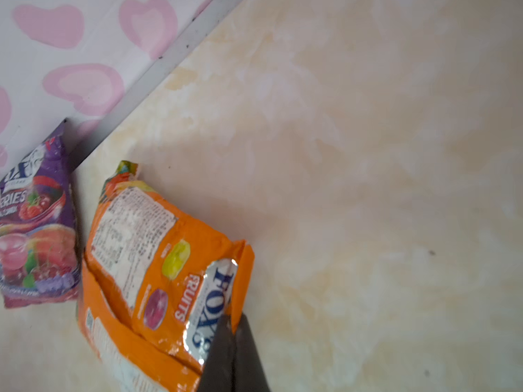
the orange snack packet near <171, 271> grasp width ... 6.3 centimetres
